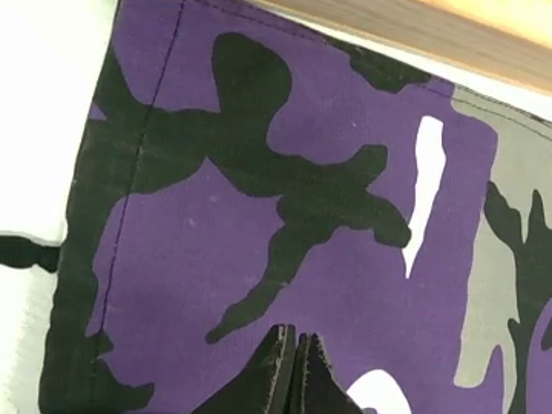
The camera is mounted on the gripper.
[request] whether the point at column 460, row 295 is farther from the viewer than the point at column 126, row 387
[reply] yes
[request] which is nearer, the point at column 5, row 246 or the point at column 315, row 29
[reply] point at column 5, row 246
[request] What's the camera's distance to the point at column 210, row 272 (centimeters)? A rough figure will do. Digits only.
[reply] 24
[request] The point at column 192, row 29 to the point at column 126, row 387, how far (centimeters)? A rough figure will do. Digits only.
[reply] 13
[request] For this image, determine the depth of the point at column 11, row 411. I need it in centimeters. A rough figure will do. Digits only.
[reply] 21
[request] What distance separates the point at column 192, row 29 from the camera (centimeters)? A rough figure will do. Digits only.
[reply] 23
